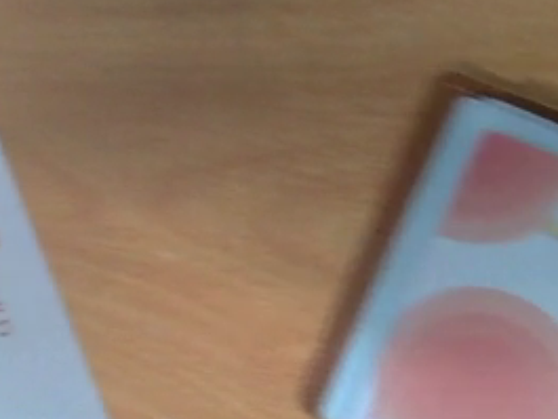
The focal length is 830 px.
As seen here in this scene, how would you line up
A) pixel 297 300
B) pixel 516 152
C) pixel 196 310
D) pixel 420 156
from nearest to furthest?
1. pixel 516 152
2. pixel 420 156
3. pixel 297 300
4. pixel 196 310

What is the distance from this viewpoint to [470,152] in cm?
20.7

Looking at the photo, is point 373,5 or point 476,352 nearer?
point 476,352

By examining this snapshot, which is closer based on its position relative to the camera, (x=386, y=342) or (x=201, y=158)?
(x=386, y=342)

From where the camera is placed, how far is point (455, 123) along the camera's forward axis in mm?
212

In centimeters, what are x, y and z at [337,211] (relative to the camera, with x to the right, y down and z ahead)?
(1.7, 0.1, 24.9)

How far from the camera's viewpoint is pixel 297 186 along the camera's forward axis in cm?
26.0

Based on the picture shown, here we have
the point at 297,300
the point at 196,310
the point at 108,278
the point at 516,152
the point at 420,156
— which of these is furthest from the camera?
the point at 108,278

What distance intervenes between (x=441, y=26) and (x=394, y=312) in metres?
0.077

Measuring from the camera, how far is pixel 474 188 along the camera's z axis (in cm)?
20.6

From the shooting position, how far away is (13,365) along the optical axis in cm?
14.1

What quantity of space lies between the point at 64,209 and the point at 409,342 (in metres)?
0.186

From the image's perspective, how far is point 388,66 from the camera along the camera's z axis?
9.52 inches

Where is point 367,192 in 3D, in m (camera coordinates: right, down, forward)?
(0.024, -0.004, 0.242)

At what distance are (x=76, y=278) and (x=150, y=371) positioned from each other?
0.061m

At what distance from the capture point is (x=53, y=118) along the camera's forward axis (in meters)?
0.359

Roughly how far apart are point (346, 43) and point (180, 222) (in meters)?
0.087

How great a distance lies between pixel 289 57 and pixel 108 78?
97mm

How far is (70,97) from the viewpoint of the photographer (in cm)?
35.1

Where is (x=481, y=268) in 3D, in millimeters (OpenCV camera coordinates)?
(47, 14, 202)

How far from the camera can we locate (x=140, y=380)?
0.303 metres
